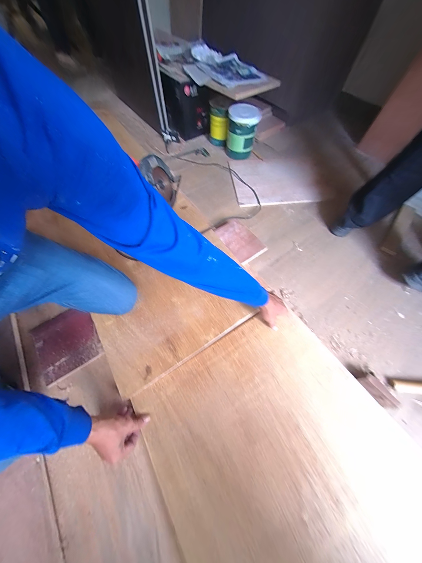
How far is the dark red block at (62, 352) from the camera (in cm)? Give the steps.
Endpoints: (37, 360), (95, 329)
Actual size ≈ 21.4 cm
Size in pixels = √((95 − 37)² + (360 − 329)²) = 66 px
Focal length ≈ 180 px
Distance = focal length × actual size / size in pixels = 180 × 21.4 / 66 = 58.4 cm
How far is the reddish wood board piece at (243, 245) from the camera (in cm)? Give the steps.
Endpoints: (226, 223), (255, 258)
Actual size ≈ 19.8 cm
Size in pixels = √((255 − 226)² + (258 − 223)²) = 45 px
Distance = focal length × actual size / size in pixels = 180 × 19.8 / 45 = 79.2 cm
